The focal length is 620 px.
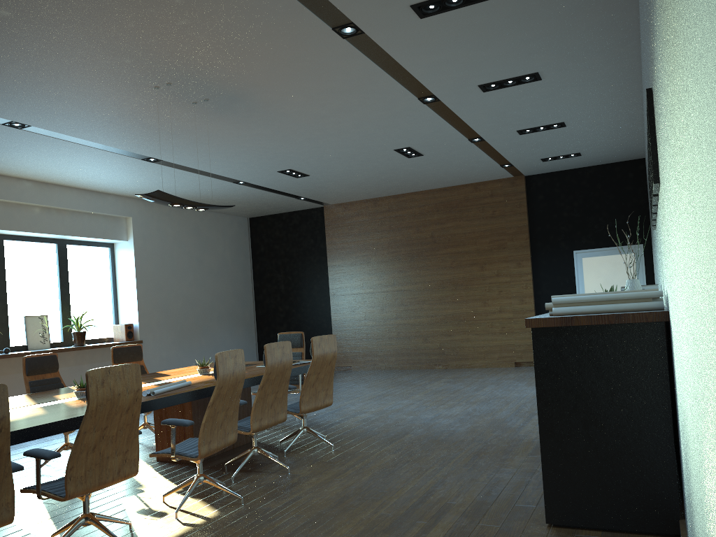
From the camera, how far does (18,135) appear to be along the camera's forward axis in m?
7.41

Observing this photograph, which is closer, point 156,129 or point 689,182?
point 689,182

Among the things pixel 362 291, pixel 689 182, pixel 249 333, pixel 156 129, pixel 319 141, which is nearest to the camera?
pixel 689 182

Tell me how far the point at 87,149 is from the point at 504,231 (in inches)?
300

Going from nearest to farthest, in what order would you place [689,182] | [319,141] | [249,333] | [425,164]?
[689,182]
[319,141]
[425,164]
[249,333]

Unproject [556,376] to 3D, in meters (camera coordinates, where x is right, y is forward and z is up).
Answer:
(1.16, 3.61, -0.46)

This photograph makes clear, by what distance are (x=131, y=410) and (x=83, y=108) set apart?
4.23 meters

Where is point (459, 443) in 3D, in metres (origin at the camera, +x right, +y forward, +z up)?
(0.98, 5.95, -1.41)

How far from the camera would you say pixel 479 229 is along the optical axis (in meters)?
12.4

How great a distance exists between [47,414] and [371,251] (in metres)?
9.72

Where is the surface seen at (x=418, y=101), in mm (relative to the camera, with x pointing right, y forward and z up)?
(702, 7186, 2275)

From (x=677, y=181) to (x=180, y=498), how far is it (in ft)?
14.0

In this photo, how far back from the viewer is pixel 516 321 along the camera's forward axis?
1210 cm

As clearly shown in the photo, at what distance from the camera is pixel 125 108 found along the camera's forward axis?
674 centimetres

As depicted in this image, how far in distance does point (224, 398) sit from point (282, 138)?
15.7 ft

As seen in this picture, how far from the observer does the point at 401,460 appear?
546 cm

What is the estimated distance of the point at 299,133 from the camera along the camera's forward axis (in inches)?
320

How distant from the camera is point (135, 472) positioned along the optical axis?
3.96m

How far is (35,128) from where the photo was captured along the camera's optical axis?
7.21m

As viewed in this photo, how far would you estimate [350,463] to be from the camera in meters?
5.49

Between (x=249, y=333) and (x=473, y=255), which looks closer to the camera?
(x=473, y=255)

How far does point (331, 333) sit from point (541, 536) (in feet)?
34.8

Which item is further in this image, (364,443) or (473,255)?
(473,255)
